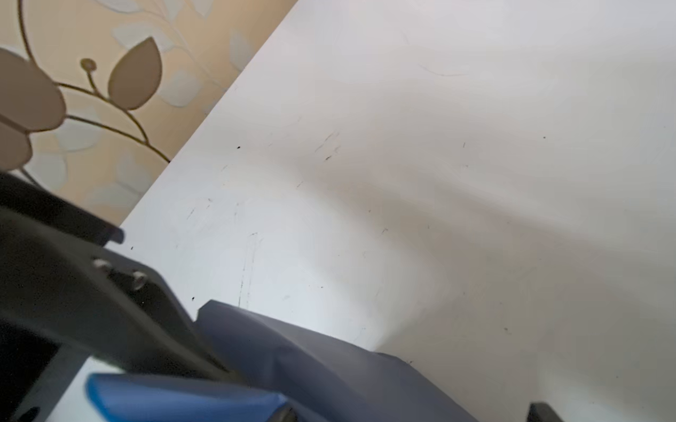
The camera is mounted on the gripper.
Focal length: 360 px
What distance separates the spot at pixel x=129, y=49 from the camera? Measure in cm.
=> 62.5 cm.
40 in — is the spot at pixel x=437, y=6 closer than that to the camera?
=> Yes.
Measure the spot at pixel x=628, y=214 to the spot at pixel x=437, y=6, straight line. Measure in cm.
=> 33.5 cm.
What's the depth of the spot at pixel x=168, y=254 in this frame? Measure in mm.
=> 501 mm.
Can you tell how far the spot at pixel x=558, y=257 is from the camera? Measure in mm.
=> 212 mm.
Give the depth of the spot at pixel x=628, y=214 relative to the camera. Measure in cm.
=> 19.6 cm.
